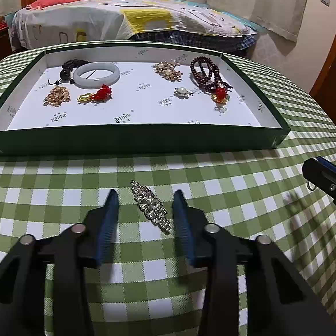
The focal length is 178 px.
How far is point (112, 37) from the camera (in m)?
0.452
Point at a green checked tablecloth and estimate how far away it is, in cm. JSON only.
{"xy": [2, 195], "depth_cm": 11.4}
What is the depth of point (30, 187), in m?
0.124
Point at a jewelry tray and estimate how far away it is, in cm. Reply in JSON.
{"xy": [134, 139], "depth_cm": 14.0}
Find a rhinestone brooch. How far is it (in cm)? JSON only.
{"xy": [151, 206], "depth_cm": 12.5}
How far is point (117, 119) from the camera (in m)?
0.182
